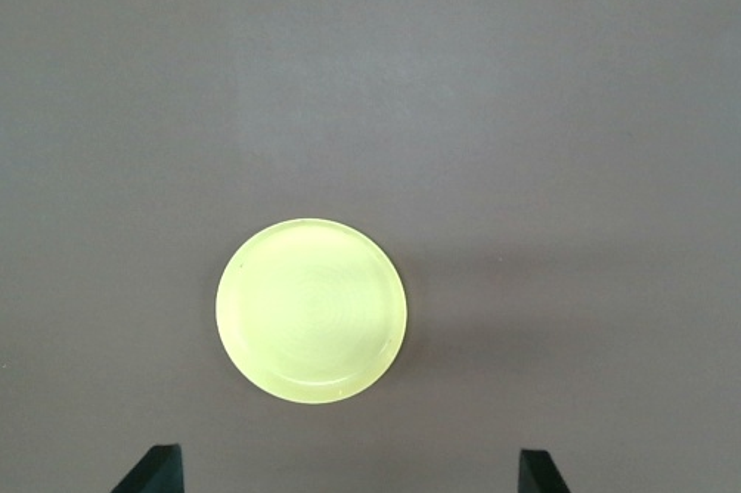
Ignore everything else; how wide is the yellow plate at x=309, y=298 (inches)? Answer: 7.3 inches
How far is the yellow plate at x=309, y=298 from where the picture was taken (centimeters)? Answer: 56.7 centimeters
